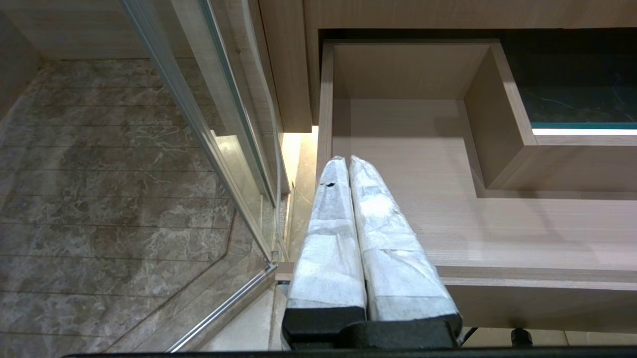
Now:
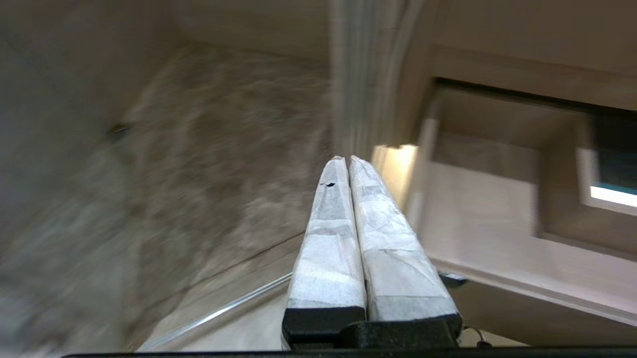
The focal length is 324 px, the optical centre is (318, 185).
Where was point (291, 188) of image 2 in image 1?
[199, 208]
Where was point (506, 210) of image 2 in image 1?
[440, 174]
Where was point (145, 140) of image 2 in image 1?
[0, 190]
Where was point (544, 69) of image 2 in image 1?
out of view
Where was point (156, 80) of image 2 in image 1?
[9, 114]
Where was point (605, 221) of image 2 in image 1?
[548, 161]
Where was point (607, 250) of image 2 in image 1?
[555, 194]
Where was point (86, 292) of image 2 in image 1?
out of view
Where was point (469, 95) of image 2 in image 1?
[366, 47]
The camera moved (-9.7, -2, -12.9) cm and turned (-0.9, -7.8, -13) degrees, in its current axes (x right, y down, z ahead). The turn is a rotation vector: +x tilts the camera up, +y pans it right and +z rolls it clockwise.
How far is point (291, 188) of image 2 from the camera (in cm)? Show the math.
In image 1: (199, 208)
Lens distortion: small
Without the rotation = (199, 208) rotated by (0.9, 7.8, 13) degrees = (245, 181)
Shift in x = 245 − 291 = -46 px
Pixels from centre = 245 − 318 = -73 px
Depth = (focal length × move right − pixels from centre × move ahead) / shift = (324 × (-9.7) − (-73) × (-12.9)) / (-46) = (-3142.8 − 941.7) / (-46) = -4084.5 / (-46) = 88.8 cm
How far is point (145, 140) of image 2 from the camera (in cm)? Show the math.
In image 1: (0, 190)
Lens distortion: small
Without the rotation = (0, 190) rotated by (0.9, 7.8, 13) degrees = (83, 125)
Shift in x = 83 − 145 = -62 px
Pixels from centre = 83 − 318 = -235 px
Depth = (focal length × move right − pixels from centre × move ahead) / shift = (324 × (-9.7) − (-235) × (-12.9)) / (-62) = (-3142.8 − 3031.5) / (-62) = -6174.3 / (-62) = 99.6 cm
